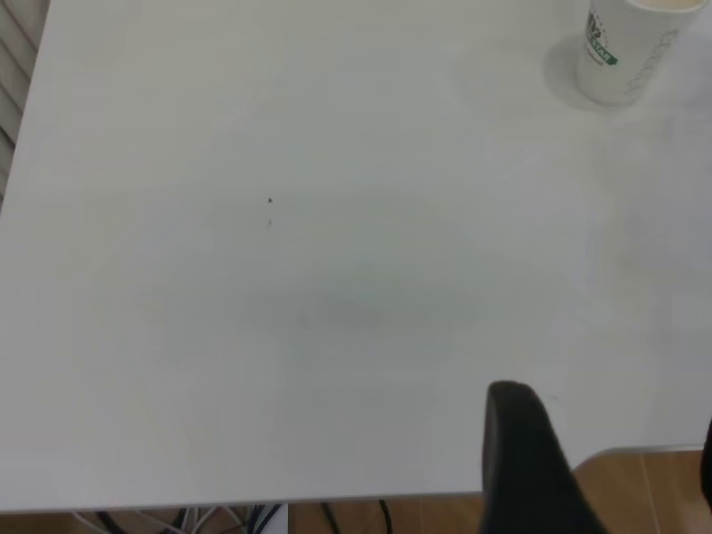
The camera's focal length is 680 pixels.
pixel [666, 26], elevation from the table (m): 0.11
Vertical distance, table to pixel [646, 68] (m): 0.06
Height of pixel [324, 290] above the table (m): 0.00
